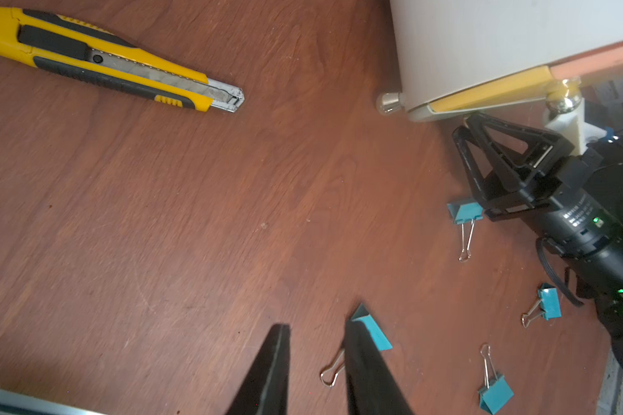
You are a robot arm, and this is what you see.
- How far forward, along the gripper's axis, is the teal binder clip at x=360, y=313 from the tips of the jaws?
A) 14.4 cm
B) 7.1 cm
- A
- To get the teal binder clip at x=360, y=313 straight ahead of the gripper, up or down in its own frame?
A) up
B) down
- B
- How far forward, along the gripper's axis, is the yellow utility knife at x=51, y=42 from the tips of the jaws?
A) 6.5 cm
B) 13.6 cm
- B
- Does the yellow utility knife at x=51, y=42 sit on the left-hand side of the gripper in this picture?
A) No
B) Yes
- B
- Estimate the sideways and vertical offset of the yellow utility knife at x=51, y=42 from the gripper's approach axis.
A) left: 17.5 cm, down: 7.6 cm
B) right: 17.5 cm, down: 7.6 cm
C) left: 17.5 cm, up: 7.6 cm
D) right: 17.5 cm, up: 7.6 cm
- C
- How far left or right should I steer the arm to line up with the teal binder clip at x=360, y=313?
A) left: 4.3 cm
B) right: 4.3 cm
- B
